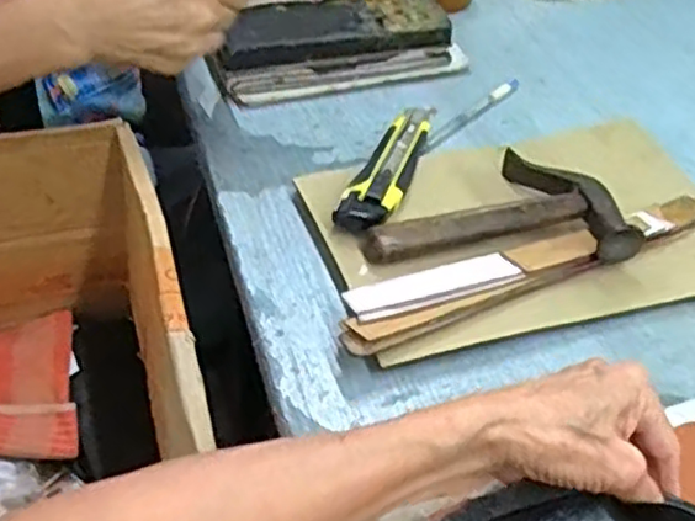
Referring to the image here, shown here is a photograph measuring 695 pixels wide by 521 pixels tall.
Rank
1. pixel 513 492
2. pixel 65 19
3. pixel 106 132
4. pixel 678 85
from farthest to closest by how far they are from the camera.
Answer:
pixel 678 85 → pixel 106 132 → pixel 65 19 → pixel 513 492

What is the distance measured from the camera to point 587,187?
1.791 feet

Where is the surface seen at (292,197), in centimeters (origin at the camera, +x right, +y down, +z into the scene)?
(-4.0, -4.5, 57.3)

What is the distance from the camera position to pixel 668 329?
51.4 cm

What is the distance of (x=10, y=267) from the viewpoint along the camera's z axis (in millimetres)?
654

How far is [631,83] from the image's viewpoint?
725 millimetres

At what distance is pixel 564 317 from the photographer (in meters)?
0.50

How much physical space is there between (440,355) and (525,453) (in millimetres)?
145

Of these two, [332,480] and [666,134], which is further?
[666,134]

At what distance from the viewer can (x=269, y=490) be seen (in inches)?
10.95

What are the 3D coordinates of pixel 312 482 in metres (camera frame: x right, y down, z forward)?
(-0.013, 0.080, 0.288)

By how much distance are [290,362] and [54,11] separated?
264 mm

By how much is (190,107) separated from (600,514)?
445 mm

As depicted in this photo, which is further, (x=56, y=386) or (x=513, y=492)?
(x=56, y=386)

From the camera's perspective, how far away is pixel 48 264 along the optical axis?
26.12 inches

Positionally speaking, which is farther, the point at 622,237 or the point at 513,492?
the point at 622,237

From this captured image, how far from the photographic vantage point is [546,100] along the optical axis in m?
0.69

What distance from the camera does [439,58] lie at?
0.69 meters

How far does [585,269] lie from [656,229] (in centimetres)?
6.4

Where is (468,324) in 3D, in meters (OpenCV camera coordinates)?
(0.074, 0.039, 0.480)

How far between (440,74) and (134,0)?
28.1 cm

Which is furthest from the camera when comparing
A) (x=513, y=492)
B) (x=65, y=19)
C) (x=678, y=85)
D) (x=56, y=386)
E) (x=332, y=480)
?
(x=678, y=85)

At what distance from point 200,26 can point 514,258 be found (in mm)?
265
